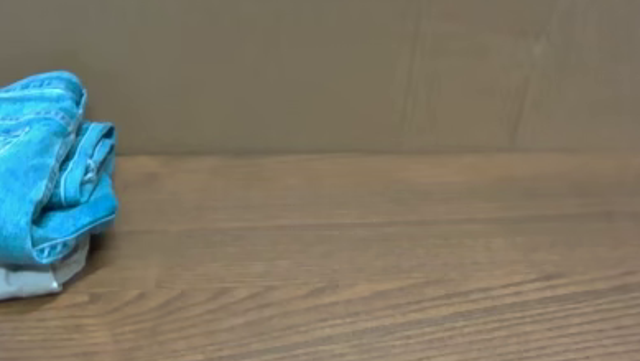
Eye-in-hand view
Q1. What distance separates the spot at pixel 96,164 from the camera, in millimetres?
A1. approximately 452 mm

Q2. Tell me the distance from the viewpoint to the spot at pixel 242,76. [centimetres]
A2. approximately 58.5 cm

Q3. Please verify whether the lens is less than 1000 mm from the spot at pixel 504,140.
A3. yep

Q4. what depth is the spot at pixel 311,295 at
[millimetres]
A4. approximately 393 mm

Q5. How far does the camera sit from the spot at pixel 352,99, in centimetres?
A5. approximately 61.6 cm

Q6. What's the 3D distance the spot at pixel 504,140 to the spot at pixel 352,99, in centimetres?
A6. approximately 20.1 cm

